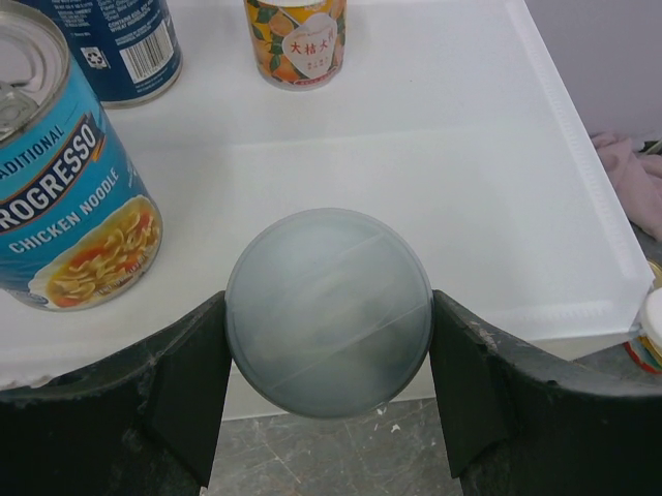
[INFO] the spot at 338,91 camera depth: 29 centimeters.
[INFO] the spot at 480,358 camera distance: 9 centimeters.
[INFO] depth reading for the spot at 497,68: 30 centimeters.
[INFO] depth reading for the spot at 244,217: 24 centimeters.
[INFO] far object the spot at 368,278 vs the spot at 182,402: The spot at 368,278.
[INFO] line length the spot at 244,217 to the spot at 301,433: 32 centimeters.
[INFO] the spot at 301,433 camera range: 46 centimeters.
